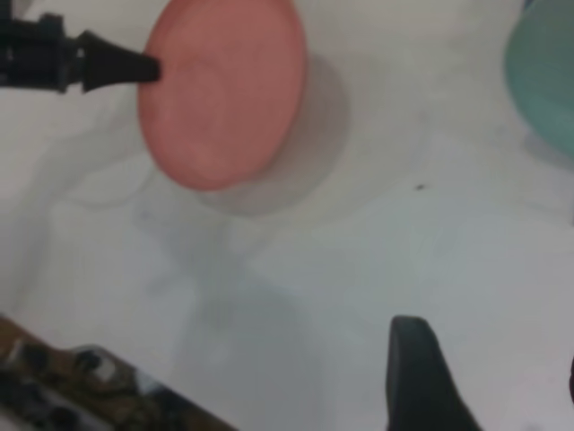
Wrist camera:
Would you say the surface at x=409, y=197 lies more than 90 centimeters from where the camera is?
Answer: no
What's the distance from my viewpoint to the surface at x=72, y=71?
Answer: 44 centimeters.
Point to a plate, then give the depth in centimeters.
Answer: x=219, y=89, 49 centimeters
